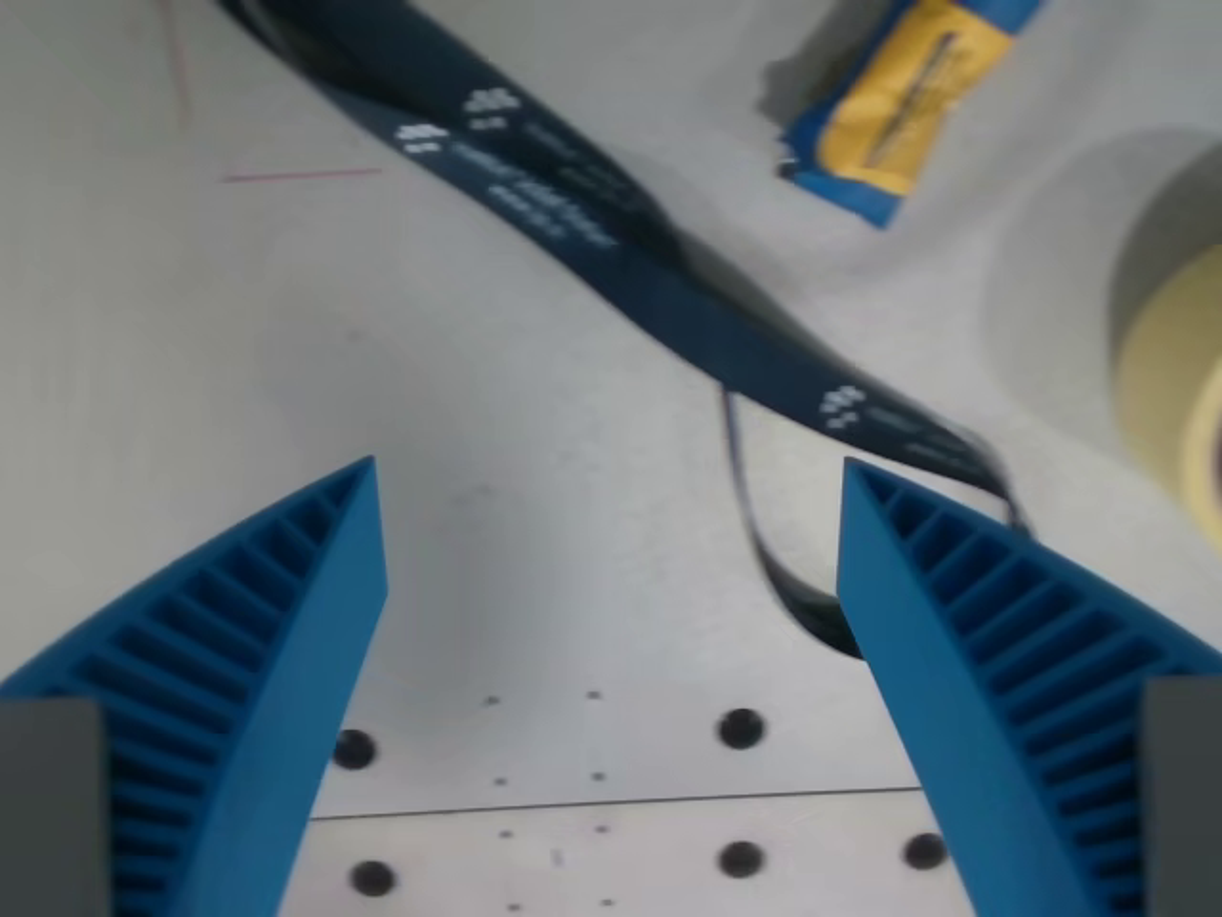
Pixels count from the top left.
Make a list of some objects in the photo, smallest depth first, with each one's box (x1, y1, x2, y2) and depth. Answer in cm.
blue and yellow packet: [783, 0, 1043, 227]; 31.0 cm
dark blue lanyard: [221, 0, 1022, 655]; 32.1 cm
masking tape roll: [1117, 246, 1222, 552]; 33.9 cm

